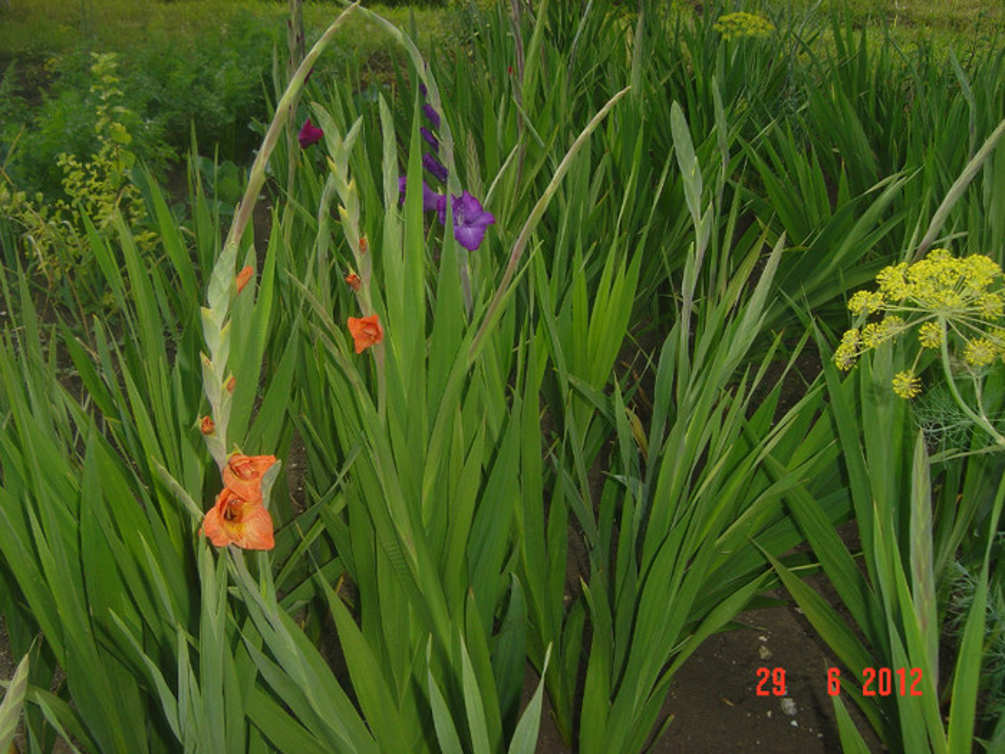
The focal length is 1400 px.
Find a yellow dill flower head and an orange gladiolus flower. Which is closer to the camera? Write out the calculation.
Yellow dill flower head: pixel (742, 26), depth: about 350.9 cm
Orange gladiolus flower: pixel (239, 523), depth: about 141.7 cm
Depths: 141.7 < 350.9
Closer to the camera: orange gladiolus flower
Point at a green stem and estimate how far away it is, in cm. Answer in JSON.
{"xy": [534, 221], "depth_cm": 165.3}
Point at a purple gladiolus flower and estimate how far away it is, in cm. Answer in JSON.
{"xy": [467, 220], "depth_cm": 204.6}
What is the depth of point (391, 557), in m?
1.78
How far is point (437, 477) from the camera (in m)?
1.88
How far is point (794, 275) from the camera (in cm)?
269.1
